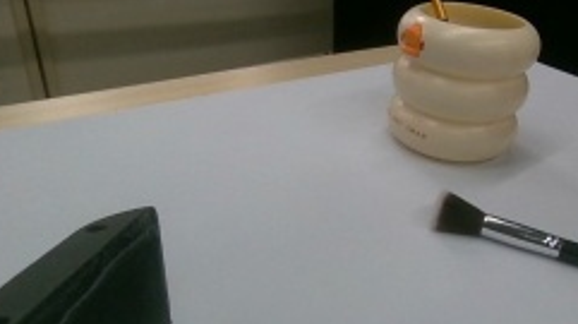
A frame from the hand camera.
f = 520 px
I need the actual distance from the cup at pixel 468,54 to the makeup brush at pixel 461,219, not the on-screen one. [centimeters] 11.2
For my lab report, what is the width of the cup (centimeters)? 9.6
